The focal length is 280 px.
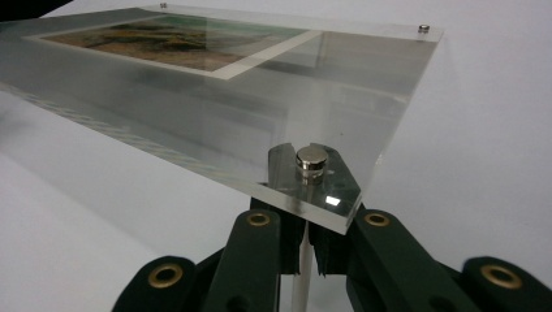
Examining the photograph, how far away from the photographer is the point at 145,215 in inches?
6.06

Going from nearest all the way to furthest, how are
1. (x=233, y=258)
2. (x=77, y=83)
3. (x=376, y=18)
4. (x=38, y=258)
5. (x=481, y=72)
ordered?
(x=233, y=258), (x=77, y=83), (x=38, y=258), (x=481, y=72), (x=376, y=18)

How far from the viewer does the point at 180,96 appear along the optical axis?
0.106 metres

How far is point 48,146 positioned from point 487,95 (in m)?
0.304

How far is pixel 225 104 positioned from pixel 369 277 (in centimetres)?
7.0

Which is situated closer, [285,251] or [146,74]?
[285,251]

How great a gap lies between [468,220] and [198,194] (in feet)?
0.442

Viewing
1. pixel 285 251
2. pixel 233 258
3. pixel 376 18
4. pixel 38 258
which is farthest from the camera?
pixel 376 18

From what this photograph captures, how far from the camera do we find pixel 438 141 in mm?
160

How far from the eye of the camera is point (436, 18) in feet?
0.820

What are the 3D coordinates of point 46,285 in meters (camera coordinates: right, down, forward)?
(-0.109, 0.062, 0.134)

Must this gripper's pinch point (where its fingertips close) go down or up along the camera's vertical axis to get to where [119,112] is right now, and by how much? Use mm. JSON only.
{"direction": "up", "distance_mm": 21}

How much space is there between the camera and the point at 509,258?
0.378ft

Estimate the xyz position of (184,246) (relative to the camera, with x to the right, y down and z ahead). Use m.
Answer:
(-0.045, 0.045, 0.139)

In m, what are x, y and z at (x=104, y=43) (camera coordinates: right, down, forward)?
(-0.114, -0.075, 0.187)

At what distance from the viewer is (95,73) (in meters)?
0.137

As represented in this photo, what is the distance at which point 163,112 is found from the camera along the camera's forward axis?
9.5 centimetres

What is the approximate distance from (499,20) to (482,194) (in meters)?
0.185

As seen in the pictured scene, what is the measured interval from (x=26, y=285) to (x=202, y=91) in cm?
12.9

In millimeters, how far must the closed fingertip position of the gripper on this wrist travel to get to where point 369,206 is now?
50

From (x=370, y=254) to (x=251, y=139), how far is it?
0.045 m

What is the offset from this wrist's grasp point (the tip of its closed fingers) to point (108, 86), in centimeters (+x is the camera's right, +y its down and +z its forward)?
(-7.9, -3.6, 0.6)

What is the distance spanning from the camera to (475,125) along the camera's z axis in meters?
0.163

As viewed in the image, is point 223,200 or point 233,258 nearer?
point 233,258

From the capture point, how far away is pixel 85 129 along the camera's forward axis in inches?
8.47

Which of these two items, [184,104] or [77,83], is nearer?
[184,104]

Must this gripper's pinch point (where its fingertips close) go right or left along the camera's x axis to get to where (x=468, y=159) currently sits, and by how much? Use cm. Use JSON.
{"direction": "right", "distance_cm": 9.3}
